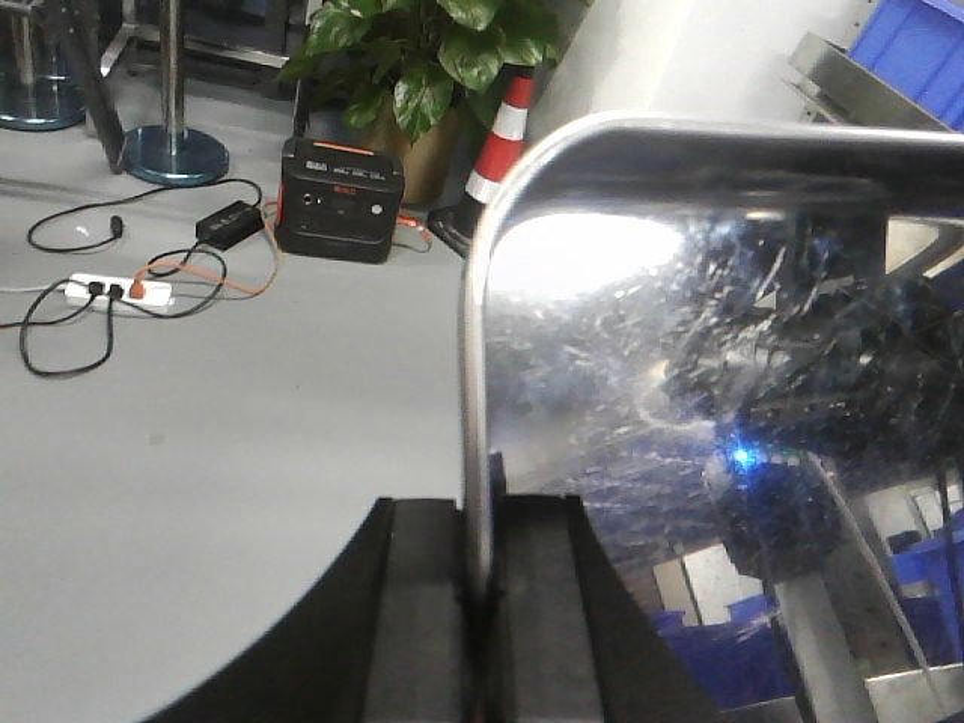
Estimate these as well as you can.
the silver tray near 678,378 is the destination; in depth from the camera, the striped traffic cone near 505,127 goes closer
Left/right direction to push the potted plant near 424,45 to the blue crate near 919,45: right.
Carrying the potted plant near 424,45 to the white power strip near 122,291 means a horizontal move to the left in the frame.
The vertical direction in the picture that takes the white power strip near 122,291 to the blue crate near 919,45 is up.
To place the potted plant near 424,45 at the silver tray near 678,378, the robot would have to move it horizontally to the right in the image.
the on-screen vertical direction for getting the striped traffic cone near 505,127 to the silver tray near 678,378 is down
